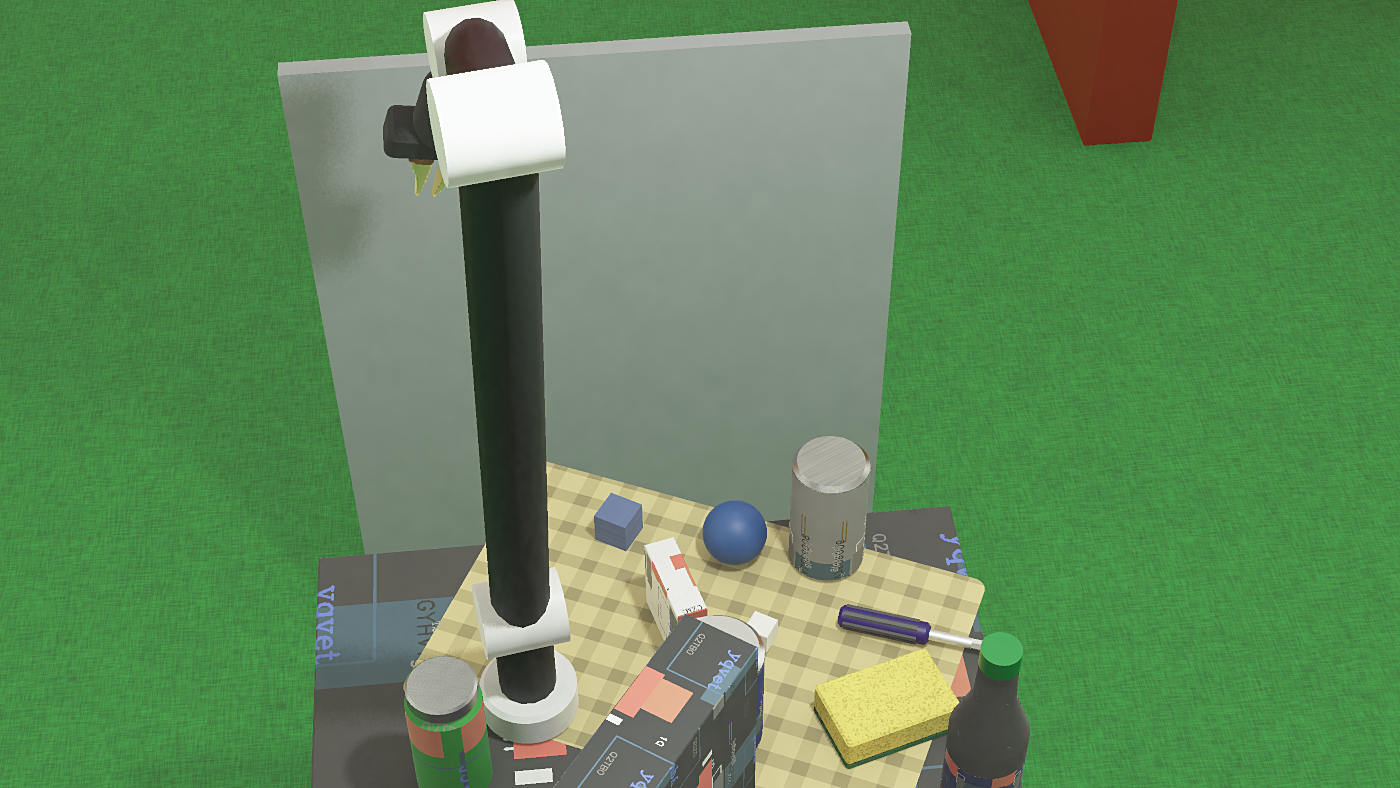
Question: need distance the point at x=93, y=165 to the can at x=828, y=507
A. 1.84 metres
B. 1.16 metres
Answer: A

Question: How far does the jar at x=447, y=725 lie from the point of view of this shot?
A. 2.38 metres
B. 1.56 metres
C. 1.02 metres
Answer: B

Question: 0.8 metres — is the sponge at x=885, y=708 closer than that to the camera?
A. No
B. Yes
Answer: A

